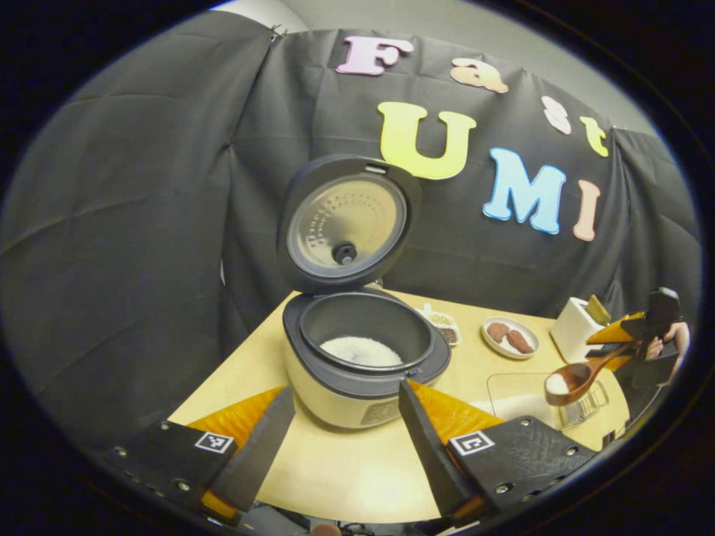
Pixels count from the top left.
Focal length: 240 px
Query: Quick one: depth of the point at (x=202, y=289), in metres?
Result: I'd say 0.762 m.
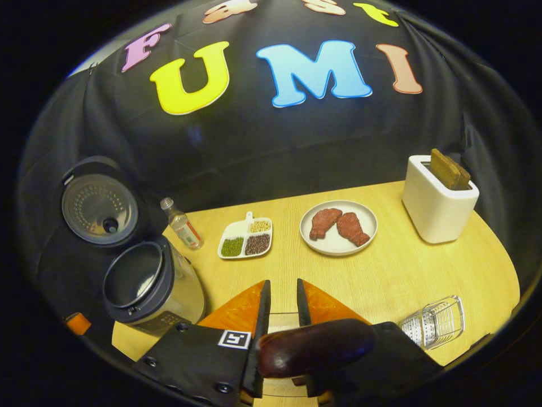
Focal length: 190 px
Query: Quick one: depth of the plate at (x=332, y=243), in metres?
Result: I'd say 0.416 m.
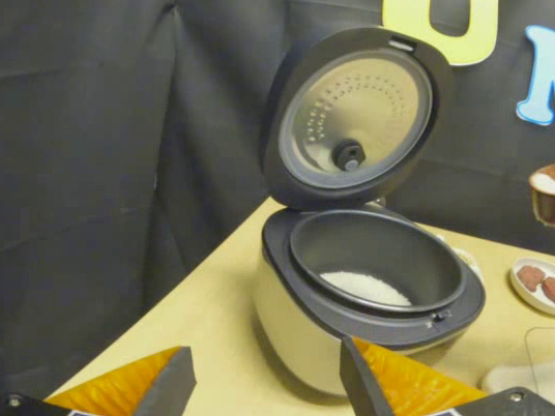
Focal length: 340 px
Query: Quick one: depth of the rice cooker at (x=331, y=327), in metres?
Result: I'd say 0.273 m.
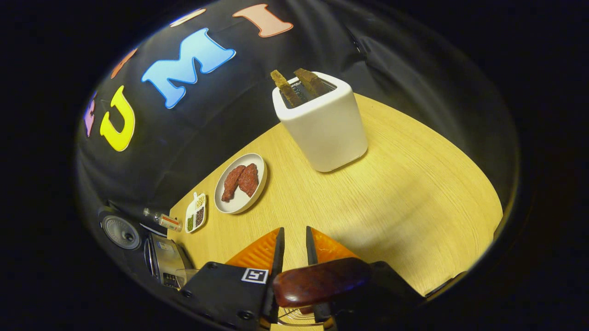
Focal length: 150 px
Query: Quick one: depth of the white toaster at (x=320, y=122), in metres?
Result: I'd say 0.189 m.
